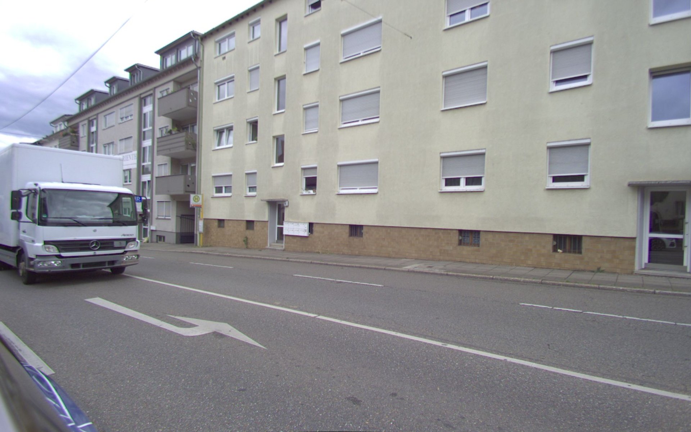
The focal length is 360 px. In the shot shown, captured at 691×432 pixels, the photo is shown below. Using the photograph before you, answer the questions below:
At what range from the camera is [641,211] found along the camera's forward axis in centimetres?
959

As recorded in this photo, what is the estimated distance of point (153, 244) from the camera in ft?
89.8

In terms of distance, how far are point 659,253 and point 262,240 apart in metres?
16.3

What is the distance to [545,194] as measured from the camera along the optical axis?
10966mm

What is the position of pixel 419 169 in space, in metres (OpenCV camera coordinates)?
(3.01, -1.69, 13.64)

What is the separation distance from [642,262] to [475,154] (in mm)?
5493

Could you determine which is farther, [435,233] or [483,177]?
[435,233]

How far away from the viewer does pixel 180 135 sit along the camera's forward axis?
23.6 meters

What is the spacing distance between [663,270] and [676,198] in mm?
4868

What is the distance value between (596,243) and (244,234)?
1637 cm

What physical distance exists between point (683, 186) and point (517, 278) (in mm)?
4902

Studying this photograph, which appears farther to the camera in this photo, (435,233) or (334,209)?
(334,209)

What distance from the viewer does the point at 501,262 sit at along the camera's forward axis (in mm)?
11779

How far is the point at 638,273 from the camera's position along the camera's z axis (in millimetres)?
9545

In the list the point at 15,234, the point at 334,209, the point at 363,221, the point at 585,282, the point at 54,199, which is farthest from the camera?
the point at 334,209

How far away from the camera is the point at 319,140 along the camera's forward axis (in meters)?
16.9

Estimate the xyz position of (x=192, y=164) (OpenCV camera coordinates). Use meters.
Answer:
(-10.67, -3.54, 25.85)

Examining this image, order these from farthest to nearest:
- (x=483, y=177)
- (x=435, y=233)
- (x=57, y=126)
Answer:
(x=57, y=126)
(x=435, y=233)
(x=483, y=177)

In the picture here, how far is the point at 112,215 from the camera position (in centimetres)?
1095

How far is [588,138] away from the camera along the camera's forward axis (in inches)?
406

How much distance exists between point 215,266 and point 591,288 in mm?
10993

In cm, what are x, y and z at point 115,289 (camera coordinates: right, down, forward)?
(-494, 160, 790)

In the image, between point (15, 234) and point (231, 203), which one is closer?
point (15, 234)
